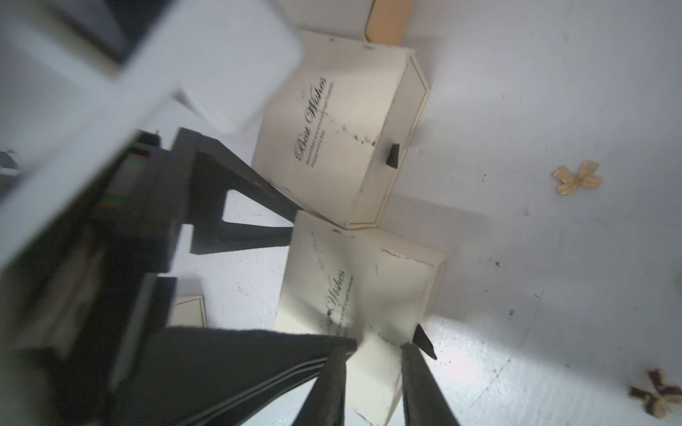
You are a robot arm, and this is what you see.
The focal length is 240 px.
What's the distance between the gripper's fingertips and the textured gold bow stud at pixel (586, 179)? (Unit: centimetres) No need to be exact.
approx. 12 centimetres
